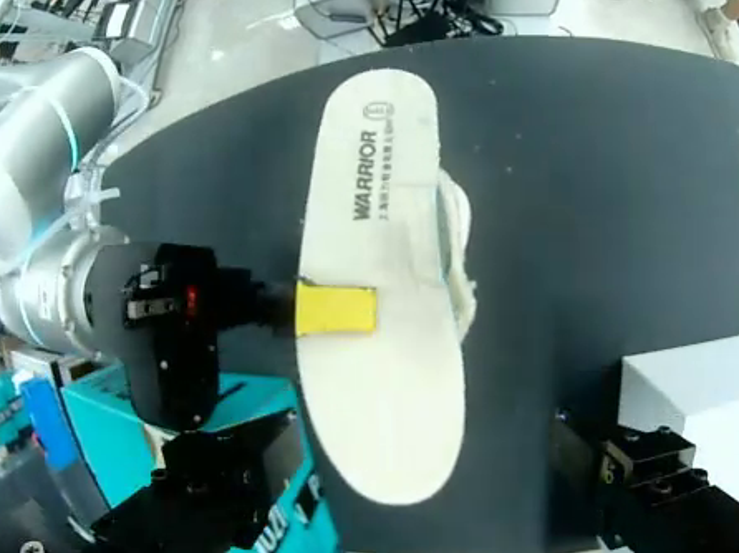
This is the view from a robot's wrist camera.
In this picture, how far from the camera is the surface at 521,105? 29.9 centimetres
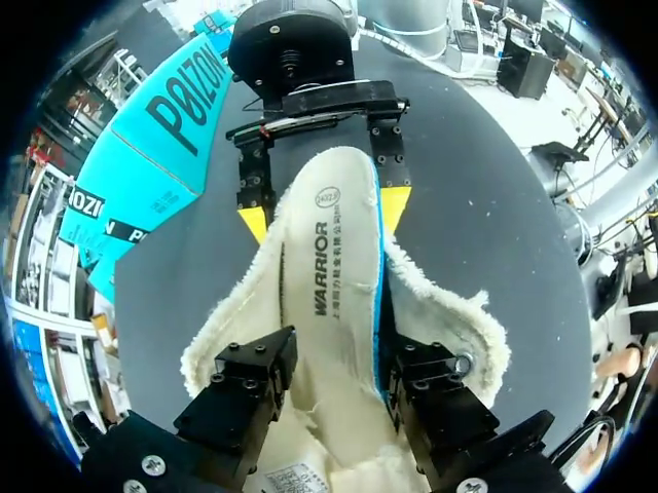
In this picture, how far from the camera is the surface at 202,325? 17.9 centimetres
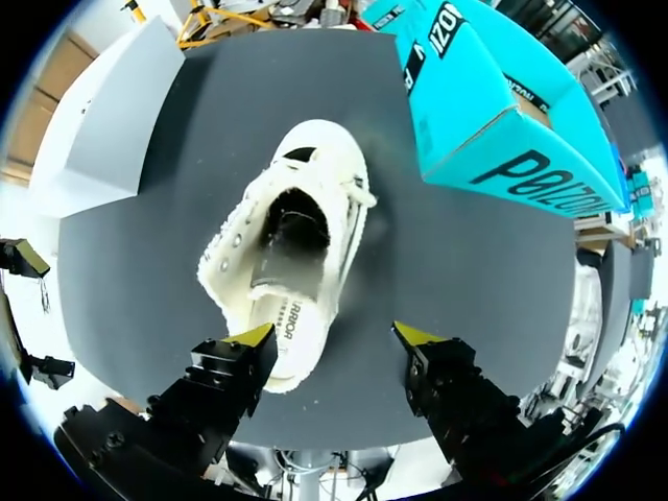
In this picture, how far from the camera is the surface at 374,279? 22.7 centimetres
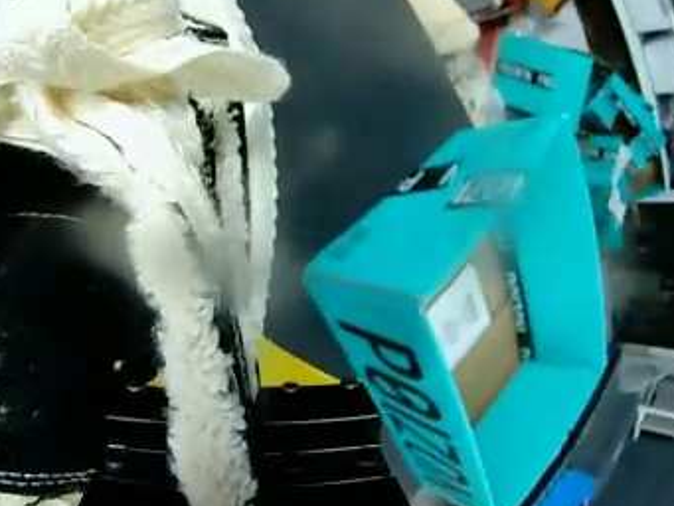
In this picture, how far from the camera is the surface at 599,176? 123.4 centimetres
